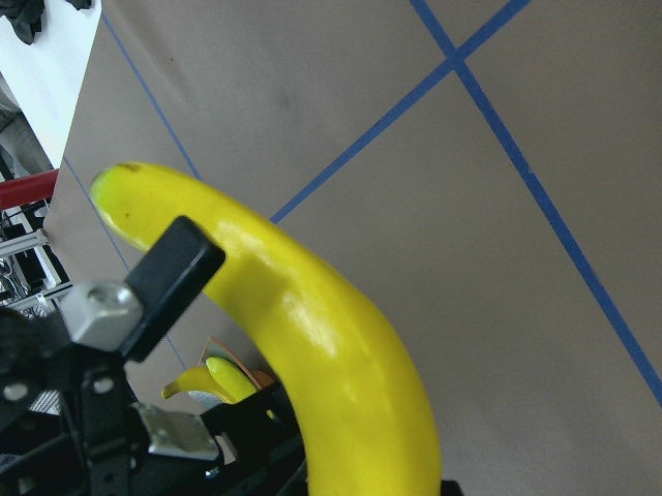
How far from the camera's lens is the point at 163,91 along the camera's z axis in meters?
0.651

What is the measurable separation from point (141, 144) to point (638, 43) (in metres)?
0.666

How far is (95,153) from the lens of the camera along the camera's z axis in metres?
0.872

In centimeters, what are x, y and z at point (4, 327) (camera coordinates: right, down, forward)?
(-8.9, 2.2, 13.0)

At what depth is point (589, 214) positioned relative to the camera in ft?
1.129

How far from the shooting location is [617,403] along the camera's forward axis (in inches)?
15.02

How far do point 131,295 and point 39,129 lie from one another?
4.667ft

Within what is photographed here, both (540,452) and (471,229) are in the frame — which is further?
(540,452)

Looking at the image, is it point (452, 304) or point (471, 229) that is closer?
point (471, 229)

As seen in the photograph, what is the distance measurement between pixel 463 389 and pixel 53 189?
1136 millimetres

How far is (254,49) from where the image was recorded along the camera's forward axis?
50.7cm

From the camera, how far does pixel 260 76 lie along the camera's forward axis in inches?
20.36

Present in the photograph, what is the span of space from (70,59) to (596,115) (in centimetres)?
107.6

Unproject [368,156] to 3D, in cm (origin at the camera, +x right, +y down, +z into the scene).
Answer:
(3.6, -8.6, 45.9)

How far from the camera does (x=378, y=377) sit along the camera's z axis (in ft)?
0.434

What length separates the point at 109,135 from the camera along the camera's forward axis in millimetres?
808

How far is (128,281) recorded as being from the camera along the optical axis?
5.41 inches

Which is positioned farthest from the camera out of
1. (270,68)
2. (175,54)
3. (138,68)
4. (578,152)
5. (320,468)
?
(138,68)

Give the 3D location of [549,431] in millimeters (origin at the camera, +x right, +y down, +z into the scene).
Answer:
(199, 169, 433)

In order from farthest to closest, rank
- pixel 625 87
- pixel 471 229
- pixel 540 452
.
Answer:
pixel 540 452
pixel 471 229
pixel 625 87

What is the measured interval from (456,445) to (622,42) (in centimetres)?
41.5

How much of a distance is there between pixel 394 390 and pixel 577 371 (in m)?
0.327

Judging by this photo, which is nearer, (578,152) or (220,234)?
(220,234)
